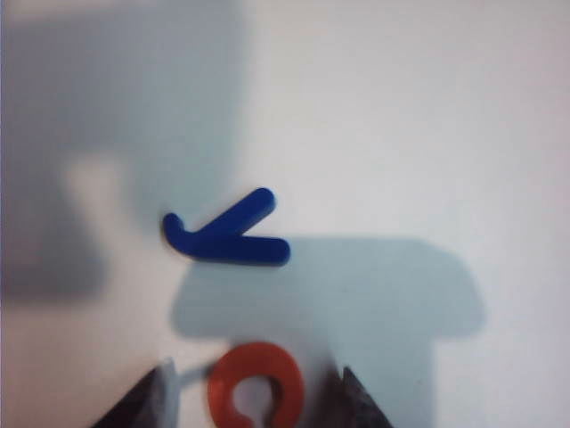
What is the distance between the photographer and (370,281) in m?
0.114

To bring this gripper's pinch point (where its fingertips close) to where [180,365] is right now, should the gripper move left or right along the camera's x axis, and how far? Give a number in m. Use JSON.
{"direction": "left", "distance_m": 0.020}

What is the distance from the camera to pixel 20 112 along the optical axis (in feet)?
0.420

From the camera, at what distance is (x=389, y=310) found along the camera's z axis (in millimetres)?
112

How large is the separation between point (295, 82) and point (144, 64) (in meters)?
0.050

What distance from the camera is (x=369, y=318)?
0.111 meters

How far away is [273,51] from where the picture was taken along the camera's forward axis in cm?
13.5

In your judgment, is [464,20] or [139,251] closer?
[139,251]

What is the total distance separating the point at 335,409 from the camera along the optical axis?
10.5cm

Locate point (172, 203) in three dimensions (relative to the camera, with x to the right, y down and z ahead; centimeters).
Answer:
(-3.5, -0.3, 12.0)

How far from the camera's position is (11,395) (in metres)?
0.105

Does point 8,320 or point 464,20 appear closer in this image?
point 8,320

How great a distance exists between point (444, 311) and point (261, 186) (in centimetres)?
6.3

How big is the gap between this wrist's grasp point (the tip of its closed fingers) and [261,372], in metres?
0.010

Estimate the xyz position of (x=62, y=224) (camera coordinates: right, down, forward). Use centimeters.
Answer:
(-6.6, 0.3, 11.8)

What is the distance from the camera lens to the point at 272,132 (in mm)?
127

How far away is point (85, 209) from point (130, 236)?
16 mm

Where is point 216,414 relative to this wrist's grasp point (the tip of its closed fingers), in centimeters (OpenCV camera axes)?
(-1.0, 1.3, 0.7)

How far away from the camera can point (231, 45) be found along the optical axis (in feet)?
0.444

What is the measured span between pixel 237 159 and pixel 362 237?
44 millimetres

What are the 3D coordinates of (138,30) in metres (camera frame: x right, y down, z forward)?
(-0.051, -0.061, 0.137)

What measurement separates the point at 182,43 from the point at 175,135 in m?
0.034

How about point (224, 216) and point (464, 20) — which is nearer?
point (224, 216)

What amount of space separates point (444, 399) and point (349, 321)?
3.1cm
